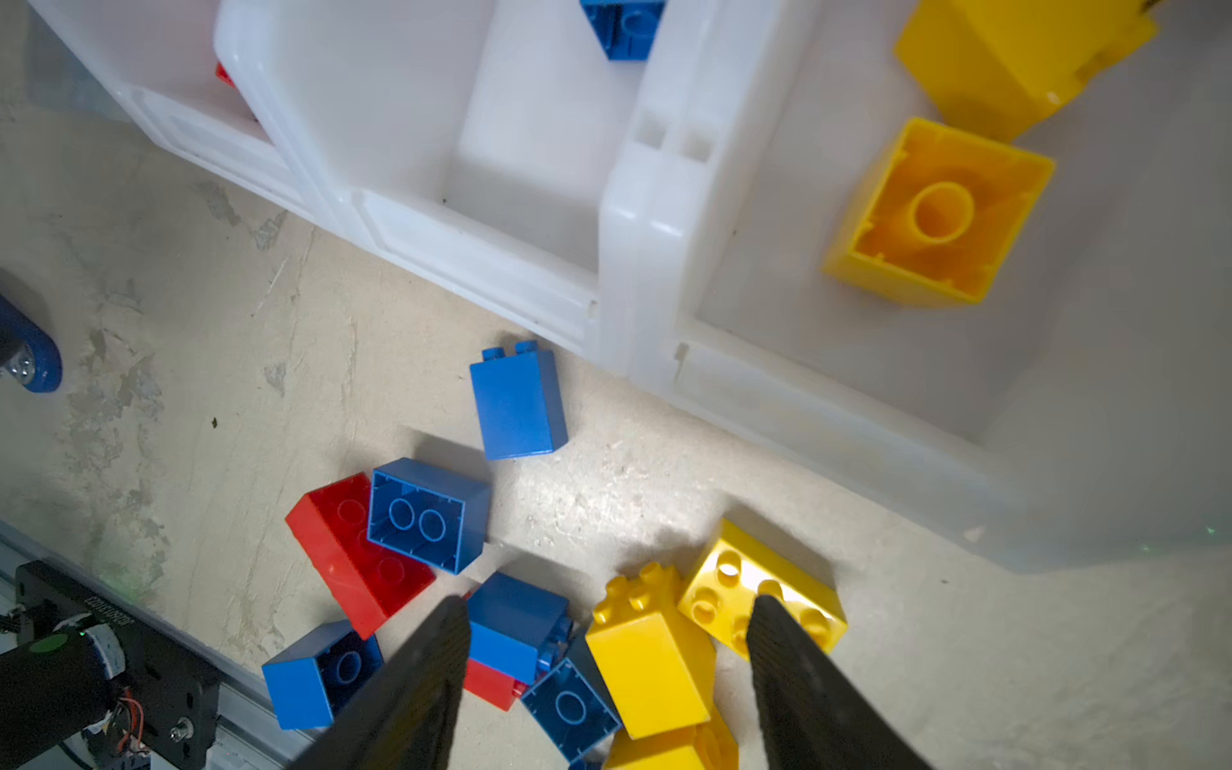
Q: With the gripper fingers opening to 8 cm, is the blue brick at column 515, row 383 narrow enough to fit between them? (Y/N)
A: Y
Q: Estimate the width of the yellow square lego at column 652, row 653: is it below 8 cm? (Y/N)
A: Y
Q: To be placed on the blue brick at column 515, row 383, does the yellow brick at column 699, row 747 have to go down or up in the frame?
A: up
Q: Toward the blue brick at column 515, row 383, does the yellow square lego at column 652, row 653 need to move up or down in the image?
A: up
